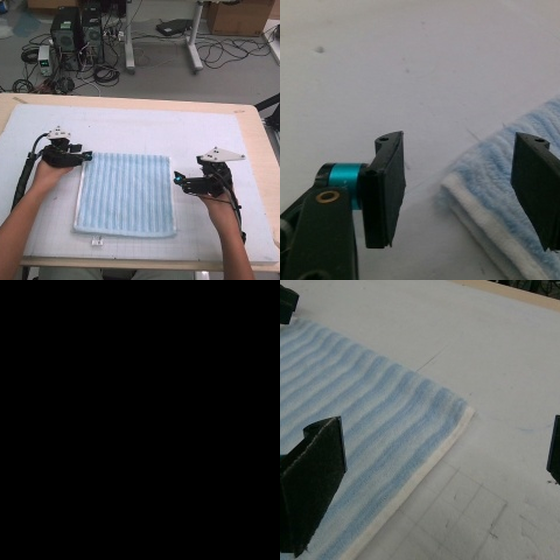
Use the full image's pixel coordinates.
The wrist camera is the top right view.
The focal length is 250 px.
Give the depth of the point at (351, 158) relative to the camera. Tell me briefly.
Around 5 inches.
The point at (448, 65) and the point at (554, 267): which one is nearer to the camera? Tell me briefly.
The point at (554, 267) sits closer.
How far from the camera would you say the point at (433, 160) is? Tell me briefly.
Somewhere near 5 inches.
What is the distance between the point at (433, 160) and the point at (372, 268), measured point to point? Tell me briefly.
About 2 inches apart.
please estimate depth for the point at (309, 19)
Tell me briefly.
Its depth is about 7 inches.
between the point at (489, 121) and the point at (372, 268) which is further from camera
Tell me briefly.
The point at (489, 121) is the more distant one.
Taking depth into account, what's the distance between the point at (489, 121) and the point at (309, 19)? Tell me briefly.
The distance is about 6 inches.
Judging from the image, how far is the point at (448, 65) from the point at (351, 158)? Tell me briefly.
It's about 4 inches.
